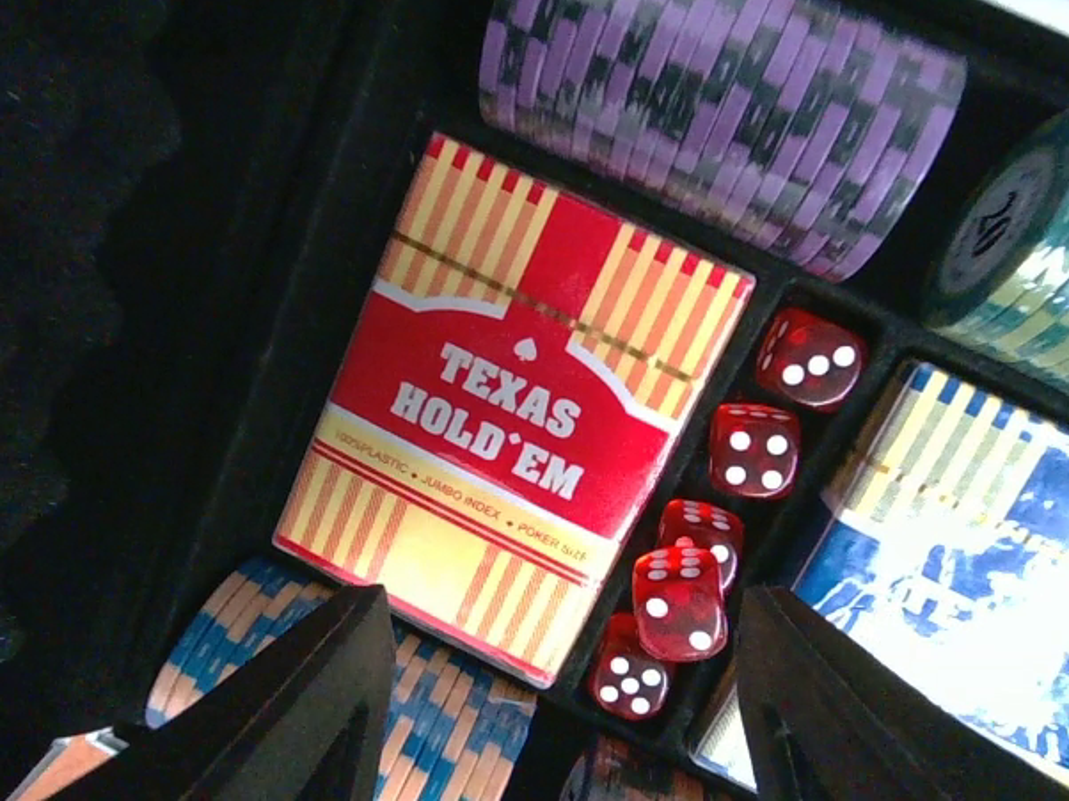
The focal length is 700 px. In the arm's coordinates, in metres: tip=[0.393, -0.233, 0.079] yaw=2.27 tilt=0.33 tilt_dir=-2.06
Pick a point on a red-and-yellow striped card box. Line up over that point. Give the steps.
Red-and-yellow striped card box: pixel (535, 348)
Going straight down, the gripper lands at: (592, 531)
Error right in the picture ≈ -0.011 m
Error up in the picture ≈ 0.035 m
Picture right, in the arm's axes = (cos(yaw), sin(yaw)) = (cos(2.27), sin(2.27)) = (-0.644, 0.765)
Picture up, in the arm's axes = (-sin(yaw), cos(yaw)) = (-0.765, -0.644)
Move = error right * picture right + error up * picture up = -0.011 * (-0.644, 0.765) + 0.035 * (-0.765, -0.644) = (-0.020, -0.031) m
Target = tip + move = (0.393, -0.233) + (-0.020, -0.031) = (0.373, -0.264) m
Distance to move = sqrt((-0.020)^2 + (-0.031)^2) = 0.037 m
Lined up before the move (within 0.02 m)? 0.037 >= 0.02, so no
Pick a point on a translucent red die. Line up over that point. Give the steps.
Translucent red die: pixel (810, 357)
Going straight down, the gripper lands at: (592, 531)
Error right in the picture ≈ 0.040 m
Error up in the picture ≈ 0.034 m
Picture right, in the arm's axes = (cos(yaw), sin(yaw)) = (cos(2.27), sin(2.27)) = (-0.644, 0.765)
Picture up, in the arm's axes = (-sin(yaw), cos(yaw)) = (-0.765, -0.644)
Move = error right * picture right + error up * picture up = 0.040 * (-0.644, 0.765) + 0.034 * (-0.765, -0.644) = (-0.052, 0.009) m
Target = tip + move = (0.393, -0.233) + (-0.052, 0.009) = (0.341, -0.224) m
Distance to move = sqrt((-0.052)^2 + 0.009^2) = 0.053 m
Lined up before the move (within 0.02 m)? 0.053 >= 0.02, so no
